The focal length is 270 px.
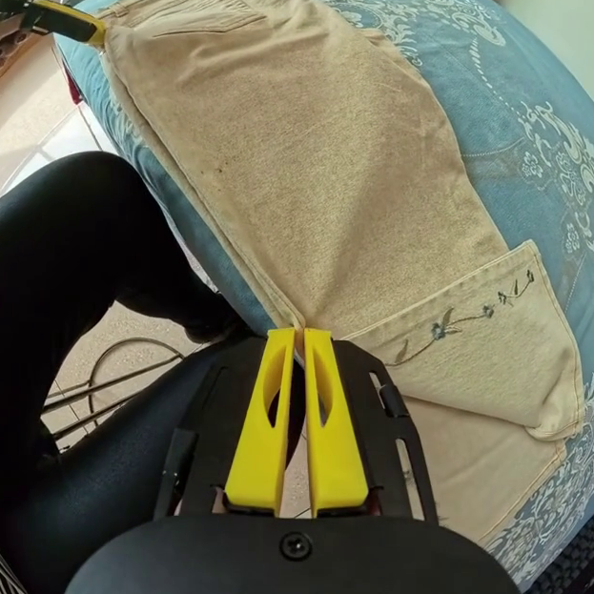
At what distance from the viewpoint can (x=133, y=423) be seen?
0.536 feet

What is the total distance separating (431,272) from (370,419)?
0.570ft

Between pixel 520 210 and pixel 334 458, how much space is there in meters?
0.336

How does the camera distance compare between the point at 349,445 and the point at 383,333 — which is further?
the point at 383,333

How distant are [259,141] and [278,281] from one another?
12.1 cm

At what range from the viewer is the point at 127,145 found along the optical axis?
23.2cm

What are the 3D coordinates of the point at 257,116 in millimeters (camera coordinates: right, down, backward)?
(-33, -159, -210)

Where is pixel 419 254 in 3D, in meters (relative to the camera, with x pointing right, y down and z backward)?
(0.101, -0.038, -0.212)

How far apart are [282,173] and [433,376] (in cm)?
20.2

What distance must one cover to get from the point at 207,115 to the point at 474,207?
0.259 m

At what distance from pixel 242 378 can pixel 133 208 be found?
21.0 centimetres

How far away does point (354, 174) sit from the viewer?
214 millimetres

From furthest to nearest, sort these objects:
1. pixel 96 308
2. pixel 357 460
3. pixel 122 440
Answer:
1. pixel 96 308
2. pixel 122 440
3. pixel 357 460

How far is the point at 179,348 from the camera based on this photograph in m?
0.712

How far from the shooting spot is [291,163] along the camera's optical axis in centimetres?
20.7

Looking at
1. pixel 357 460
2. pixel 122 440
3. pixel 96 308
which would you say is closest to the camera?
pixel 357 460

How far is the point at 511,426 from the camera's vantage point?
0.671 ft

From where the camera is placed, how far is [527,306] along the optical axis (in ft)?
0.714

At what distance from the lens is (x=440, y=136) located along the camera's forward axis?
22.1 cm

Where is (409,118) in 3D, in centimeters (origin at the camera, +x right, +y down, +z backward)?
(10.1, -16.6, -20.9)

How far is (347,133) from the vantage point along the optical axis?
0.214 m

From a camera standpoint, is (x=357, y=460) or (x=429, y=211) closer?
(x=357, y=460)

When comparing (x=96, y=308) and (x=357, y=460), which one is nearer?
(x=357, y=460)
